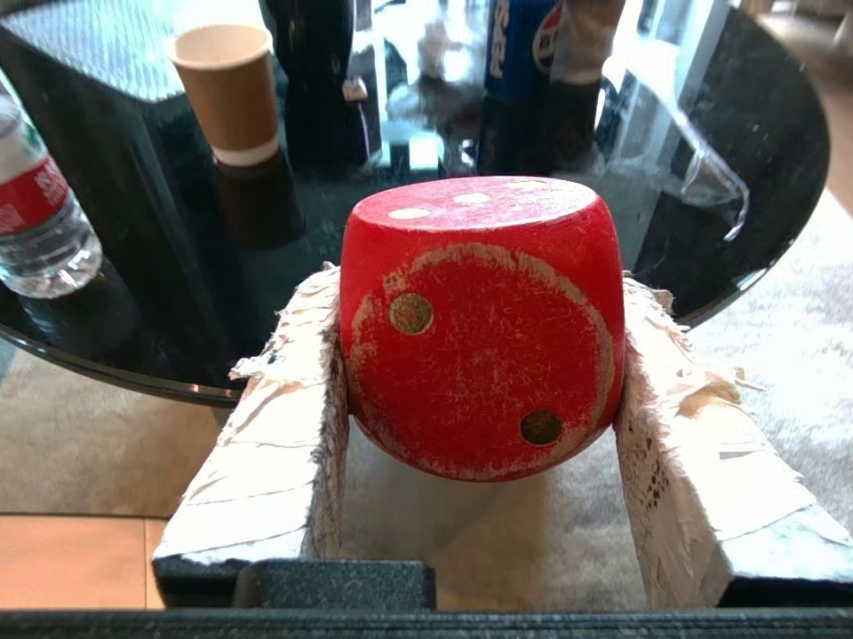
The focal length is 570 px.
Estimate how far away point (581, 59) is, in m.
0.54
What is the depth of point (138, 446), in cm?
79.1
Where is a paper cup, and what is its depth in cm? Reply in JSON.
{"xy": [222, 51], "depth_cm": 43.4}
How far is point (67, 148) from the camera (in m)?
0.50
